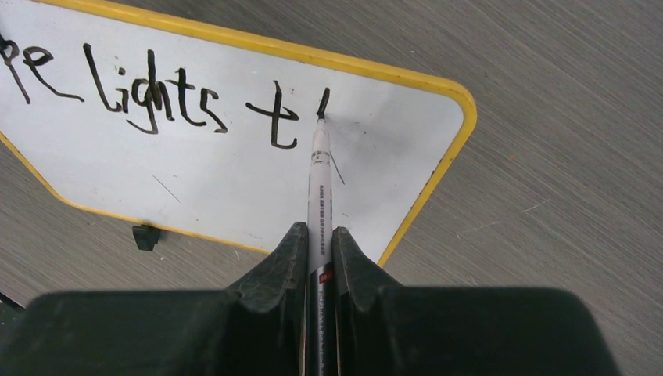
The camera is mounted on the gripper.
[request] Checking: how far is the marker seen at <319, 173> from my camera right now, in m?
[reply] 0.140
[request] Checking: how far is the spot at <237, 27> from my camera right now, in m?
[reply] 0.322
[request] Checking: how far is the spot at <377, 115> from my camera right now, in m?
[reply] 0.178
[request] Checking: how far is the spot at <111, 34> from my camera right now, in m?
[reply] 0.167
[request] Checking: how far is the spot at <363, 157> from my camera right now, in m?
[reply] 0.204
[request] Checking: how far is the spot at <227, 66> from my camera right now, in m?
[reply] 0.171
